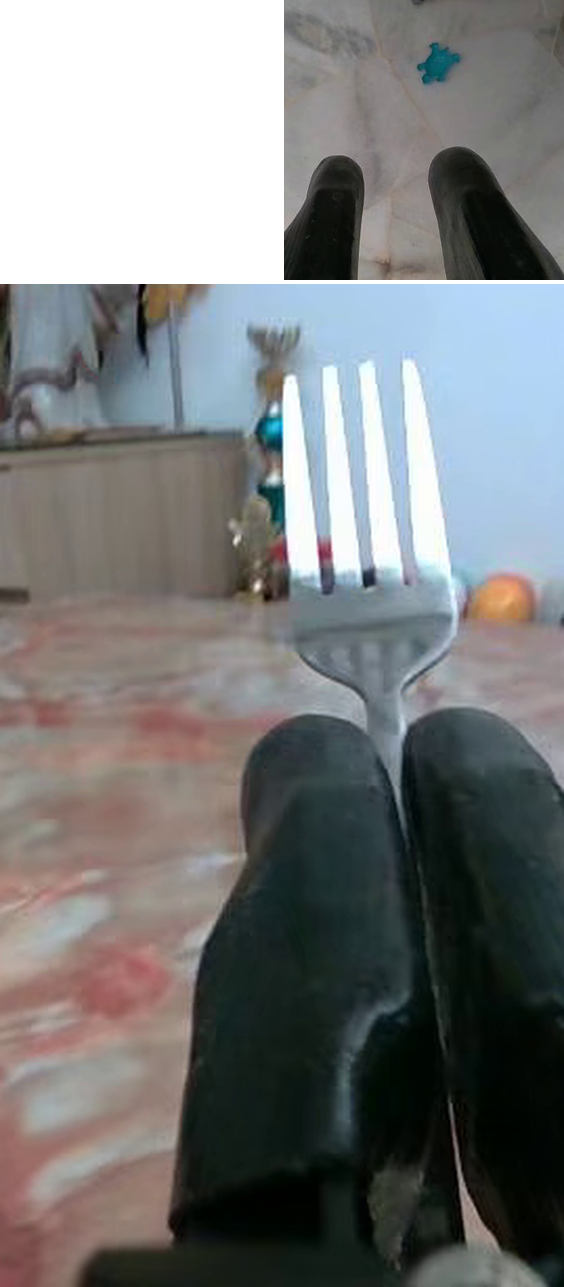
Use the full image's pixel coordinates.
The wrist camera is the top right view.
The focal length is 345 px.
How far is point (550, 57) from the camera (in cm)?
74.7
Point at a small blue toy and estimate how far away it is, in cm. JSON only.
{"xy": [438, 62], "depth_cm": 74.5}
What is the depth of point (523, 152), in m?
0.692
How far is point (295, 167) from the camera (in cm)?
79.3
